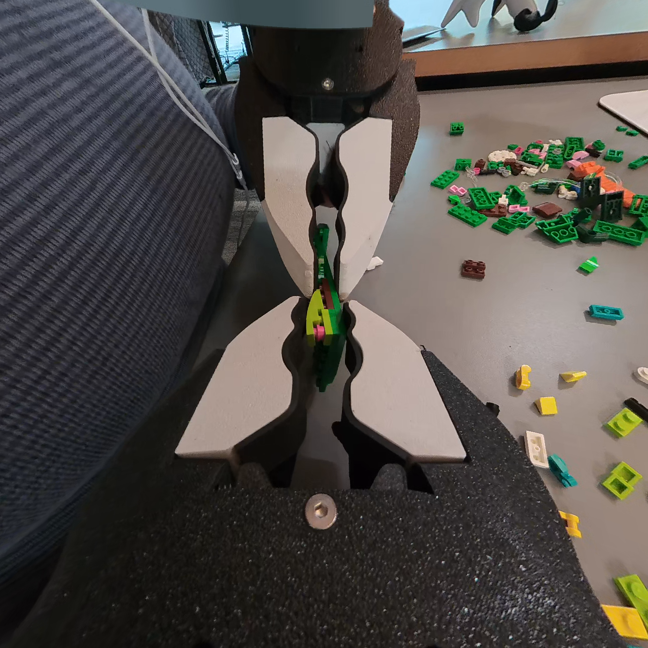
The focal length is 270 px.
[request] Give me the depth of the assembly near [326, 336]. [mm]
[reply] From the lens, the assembly near [326, 336] is about 119mm away.
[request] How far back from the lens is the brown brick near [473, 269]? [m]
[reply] Looking through the camera, the brown brick near [473, 269] is about 0.218m away.
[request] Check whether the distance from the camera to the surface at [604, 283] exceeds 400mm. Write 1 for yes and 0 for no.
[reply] 0
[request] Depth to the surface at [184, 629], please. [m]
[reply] The surface at [184, 629] sits 0.037m from the camera.
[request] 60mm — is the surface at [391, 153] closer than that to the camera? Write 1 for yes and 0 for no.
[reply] 0
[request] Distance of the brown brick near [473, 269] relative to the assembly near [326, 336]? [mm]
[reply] The assembly near [326, 336] and the brown brick near [473, 269] sit about 163mm from each other.
